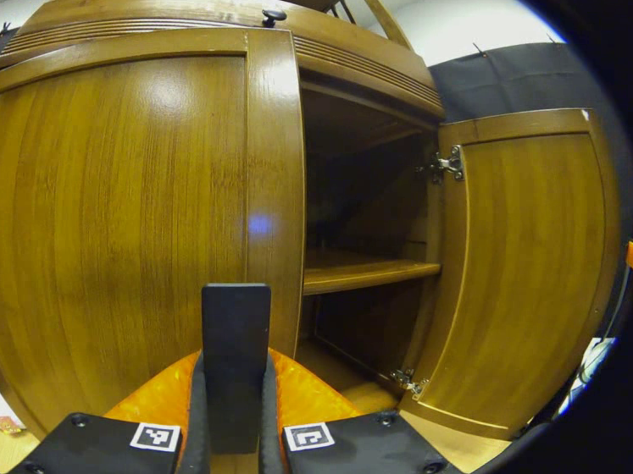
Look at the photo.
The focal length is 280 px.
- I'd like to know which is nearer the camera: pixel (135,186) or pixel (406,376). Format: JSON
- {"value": "pixel (135,186)"}
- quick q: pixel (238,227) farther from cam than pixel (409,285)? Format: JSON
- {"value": false}
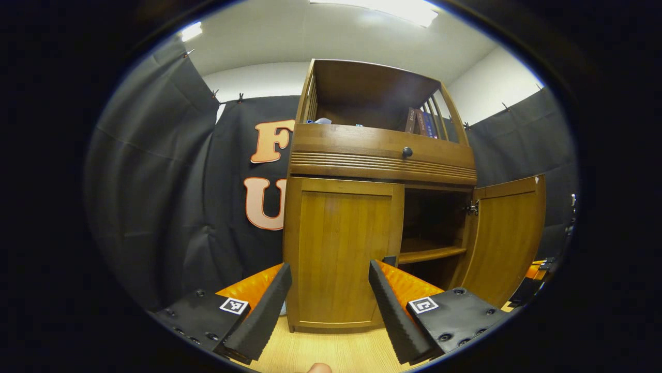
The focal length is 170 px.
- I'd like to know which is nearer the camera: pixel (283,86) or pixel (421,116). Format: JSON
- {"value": "pixel (421,116)"}
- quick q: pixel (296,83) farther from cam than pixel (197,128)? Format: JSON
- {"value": true}
